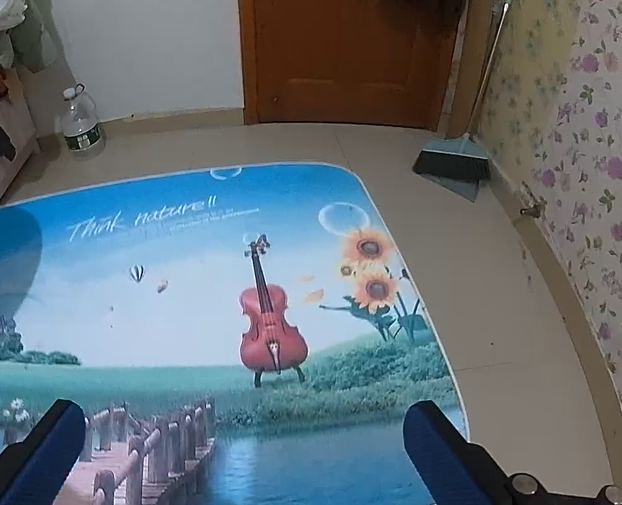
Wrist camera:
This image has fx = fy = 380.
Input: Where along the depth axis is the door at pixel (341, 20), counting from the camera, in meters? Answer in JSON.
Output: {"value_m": 1.332}
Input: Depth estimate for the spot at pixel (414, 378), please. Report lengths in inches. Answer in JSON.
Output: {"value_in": 9.9}
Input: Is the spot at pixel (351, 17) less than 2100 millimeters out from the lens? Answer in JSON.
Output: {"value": true}
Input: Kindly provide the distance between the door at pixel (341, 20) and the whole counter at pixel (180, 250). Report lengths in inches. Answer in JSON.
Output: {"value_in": 55.4}
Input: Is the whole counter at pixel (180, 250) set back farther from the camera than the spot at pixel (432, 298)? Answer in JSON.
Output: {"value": false}
